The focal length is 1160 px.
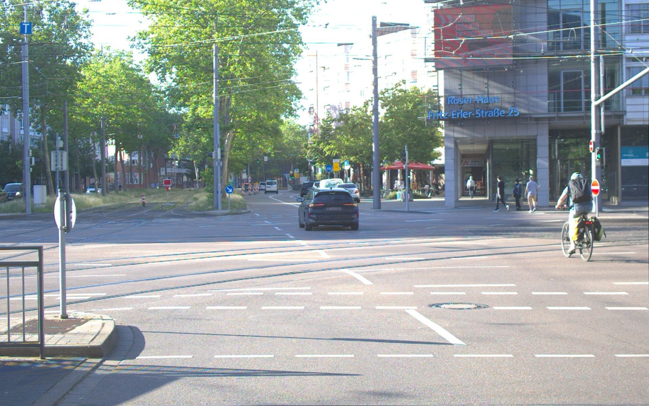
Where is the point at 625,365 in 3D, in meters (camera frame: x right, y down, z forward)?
(2.57, 1.41, 9.82)

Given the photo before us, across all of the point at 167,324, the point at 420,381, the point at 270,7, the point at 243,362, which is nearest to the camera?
the point at 420,381

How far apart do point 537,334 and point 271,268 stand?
9488 mm

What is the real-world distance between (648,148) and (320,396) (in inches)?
2234

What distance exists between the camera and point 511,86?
6342cm

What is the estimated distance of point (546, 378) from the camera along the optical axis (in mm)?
9178

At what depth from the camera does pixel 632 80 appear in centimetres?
6148

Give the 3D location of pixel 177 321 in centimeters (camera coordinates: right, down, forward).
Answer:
(-162, 136, 1294)

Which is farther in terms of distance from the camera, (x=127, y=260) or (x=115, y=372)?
(x=127, y=260)

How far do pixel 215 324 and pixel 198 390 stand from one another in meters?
4.10

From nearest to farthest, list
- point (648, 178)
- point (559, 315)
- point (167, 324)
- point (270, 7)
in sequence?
point (167, 324) < point (559, 315) < point (648, 178) < point (270, 7)

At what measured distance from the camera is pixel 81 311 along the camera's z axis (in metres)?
14.3

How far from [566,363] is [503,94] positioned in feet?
180

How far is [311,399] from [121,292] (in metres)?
9.10

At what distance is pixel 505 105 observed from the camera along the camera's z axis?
63.7m

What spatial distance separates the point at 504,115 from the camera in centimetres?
6221

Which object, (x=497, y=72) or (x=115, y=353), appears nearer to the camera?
(x=115, y=353)

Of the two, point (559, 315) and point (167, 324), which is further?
point (559, 315)

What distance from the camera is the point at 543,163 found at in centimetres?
7007

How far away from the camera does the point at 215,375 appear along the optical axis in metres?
9.31

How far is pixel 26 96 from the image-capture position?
69.3m

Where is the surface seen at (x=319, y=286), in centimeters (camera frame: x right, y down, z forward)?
(-4, 129, 1716)

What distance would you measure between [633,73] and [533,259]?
1609 inches
